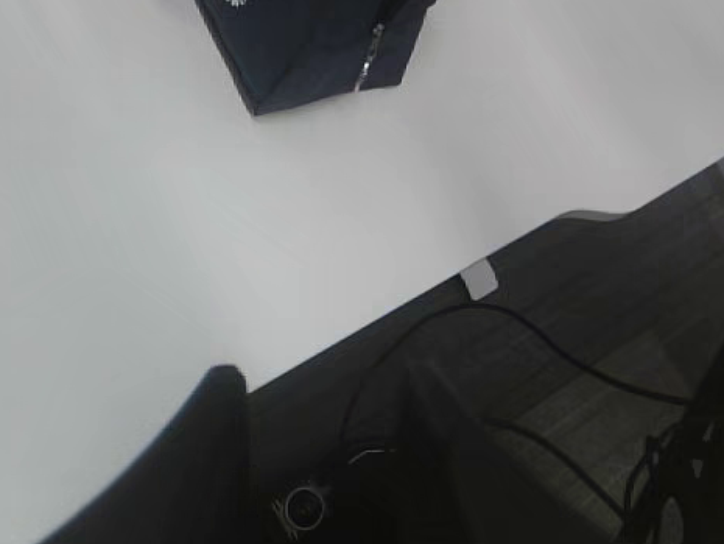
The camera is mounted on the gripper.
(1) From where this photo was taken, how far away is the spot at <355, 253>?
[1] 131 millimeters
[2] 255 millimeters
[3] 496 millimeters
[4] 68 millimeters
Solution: 3
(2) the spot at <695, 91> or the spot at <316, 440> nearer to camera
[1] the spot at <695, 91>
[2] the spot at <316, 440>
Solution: 1
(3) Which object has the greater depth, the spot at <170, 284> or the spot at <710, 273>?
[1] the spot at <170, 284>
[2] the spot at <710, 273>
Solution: 2
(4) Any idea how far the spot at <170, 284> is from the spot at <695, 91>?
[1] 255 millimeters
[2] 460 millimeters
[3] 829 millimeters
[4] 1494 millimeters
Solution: 2
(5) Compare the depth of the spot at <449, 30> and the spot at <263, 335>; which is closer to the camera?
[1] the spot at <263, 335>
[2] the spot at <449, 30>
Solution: 1
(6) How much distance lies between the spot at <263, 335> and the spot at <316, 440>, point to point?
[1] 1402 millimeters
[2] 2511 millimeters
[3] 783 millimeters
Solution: 3
